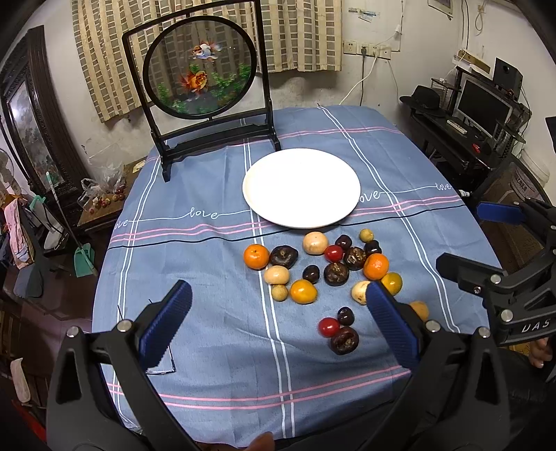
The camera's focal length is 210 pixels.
Under 22 inches from the camera, pixel (x=318, y=235)? (Y/N)
=> Y
Under 10 inches from the camera, pixel (x=180, y=196)? (Y/N)
=> N
What distance separates pixel (x=417, y=99) from the camera (inches)? Leave out the unit.
=> 38.0
what depth is pixel (x=264, y=179) at
I need it in inches. Leave out the unit.
=> 19.8
